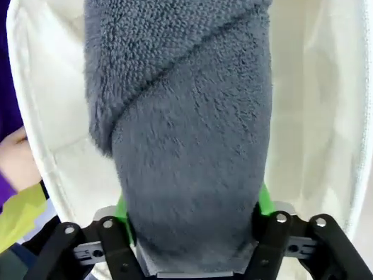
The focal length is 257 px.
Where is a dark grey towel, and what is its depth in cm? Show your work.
Position in the image: (185, 118)
Edges: (88, 109), (271, 109)
Apparent size = 271 − 88 = 183 px
Actual size ≈ 6.6 cm
Distance = focal length × actual size / apparent size = 257 × 6.6 / 183 = 9.3 cm
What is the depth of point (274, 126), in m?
0.239
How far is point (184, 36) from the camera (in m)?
0.076
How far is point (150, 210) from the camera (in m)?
0.096
